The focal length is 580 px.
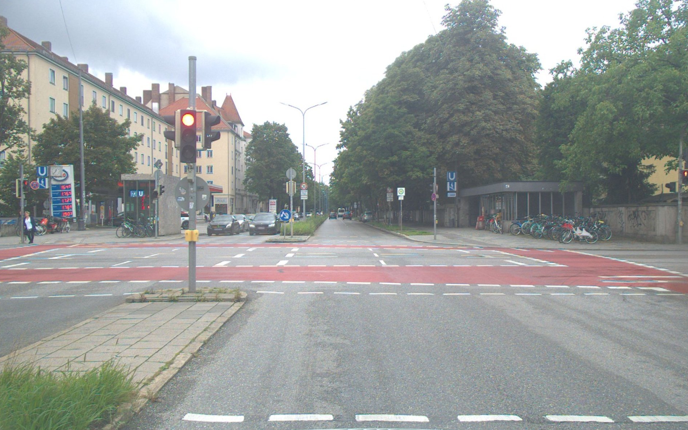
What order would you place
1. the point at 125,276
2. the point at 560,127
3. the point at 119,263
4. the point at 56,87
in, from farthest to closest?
the point at 56,87 → the point at 560,127 → the point at 119,263 → the point at 125,276

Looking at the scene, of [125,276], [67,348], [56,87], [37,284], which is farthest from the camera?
[56,87]

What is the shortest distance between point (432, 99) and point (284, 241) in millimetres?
25011

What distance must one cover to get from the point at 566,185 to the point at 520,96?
669 inches

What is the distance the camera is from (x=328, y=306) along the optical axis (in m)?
9.55

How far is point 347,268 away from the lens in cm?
1583

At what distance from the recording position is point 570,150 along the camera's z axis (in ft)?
108

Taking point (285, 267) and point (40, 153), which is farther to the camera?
point (40, 153)

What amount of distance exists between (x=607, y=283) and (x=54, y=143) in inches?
1921

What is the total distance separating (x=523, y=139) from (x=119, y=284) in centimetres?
4043

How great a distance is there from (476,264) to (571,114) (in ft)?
82.4

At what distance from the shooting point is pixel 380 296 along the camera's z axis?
10.7 meters

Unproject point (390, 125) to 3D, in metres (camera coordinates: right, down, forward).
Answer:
(3.76, -6.91, 47.36)

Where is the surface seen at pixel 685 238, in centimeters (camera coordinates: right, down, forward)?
(1611, 104, 2747)

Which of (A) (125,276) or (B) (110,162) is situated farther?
(B) (110,162)

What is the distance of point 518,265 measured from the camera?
54.9 ft

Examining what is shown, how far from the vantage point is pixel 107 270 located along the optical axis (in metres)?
16.0

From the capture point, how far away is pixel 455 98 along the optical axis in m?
47.7

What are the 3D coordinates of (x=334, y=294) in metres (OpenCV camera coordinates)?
(-0.18, 1.42, 10.96)

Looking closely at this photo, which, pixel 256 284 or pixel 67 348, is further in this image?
pixel 256 284

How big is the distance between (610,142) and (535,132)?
1080 cm

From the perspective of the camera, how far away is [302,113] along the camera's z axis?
50824 mm

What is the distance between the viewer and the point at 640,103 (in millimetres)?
26040
